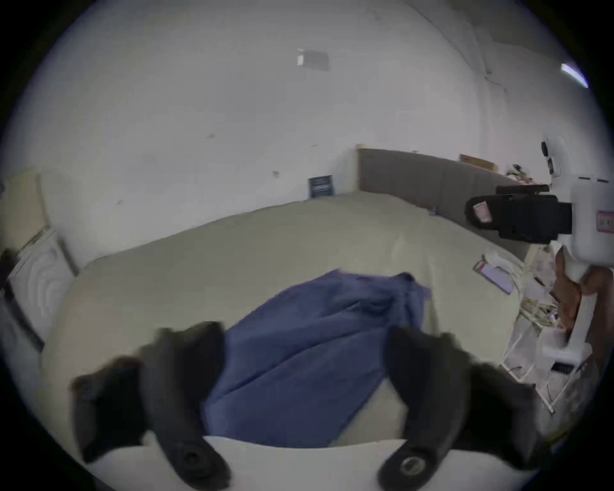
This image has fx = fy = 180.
The depth of the point at (368, 178) exceeds that of the point at (181, 303) by 75cm.
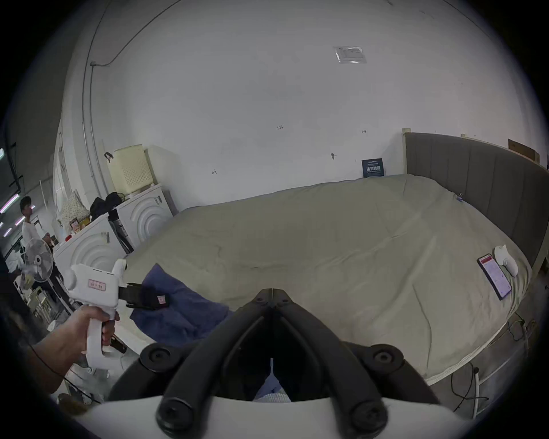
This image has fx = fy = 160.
The depth of the point at (164, 147) exceeds that of the point at (337, 151) by 19cm.
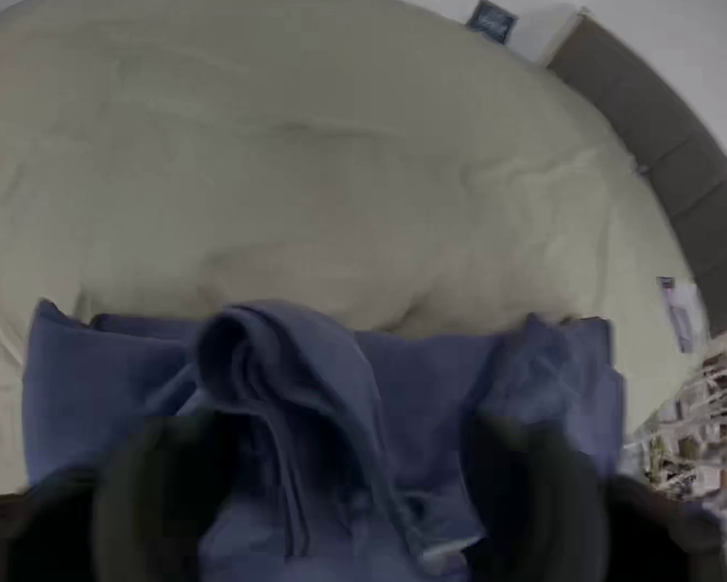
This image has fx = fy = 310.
The depth of the point at (439, 108) exceeds that of the point at (281, 231) by 14cm.
